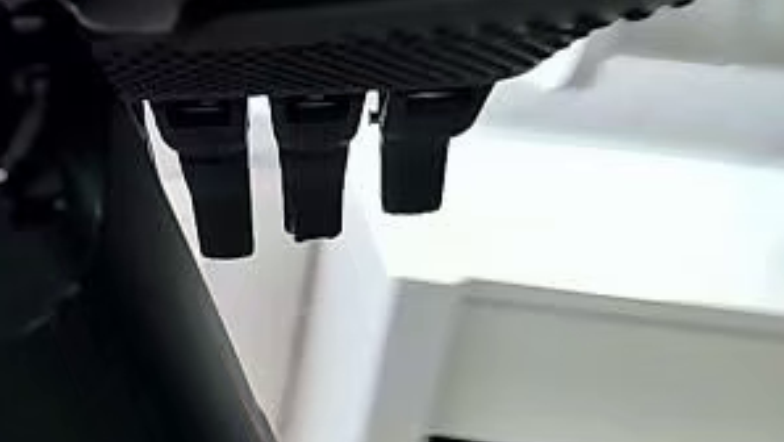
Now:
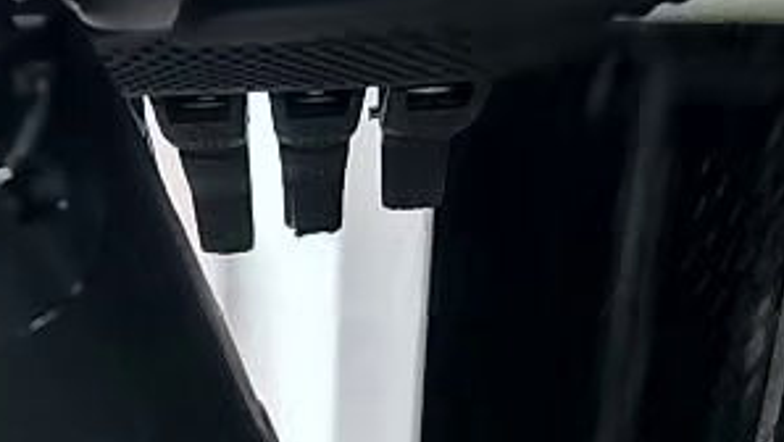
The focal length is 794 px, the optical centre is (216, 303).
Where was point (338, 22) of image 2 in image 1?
on the gripper
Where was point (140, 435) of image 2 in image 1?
on the gripper
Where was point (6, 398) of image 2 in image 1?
on the gripper
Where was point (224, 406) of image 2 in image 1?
on the gripper
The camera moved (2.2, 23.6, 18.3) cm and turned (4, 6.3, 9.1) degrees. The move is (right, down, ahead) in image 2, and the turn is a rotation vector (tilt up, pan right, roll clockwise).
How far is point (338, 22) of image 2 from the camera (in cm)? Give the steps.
In image 1: it moves with the camera, so can't triangulate
Depth ≈ 5.9 cm
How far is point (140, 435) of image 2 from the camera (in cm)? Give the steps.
In image 1: it moves with the camera, so can't triangulate
Depth ≈ 7.0 cm
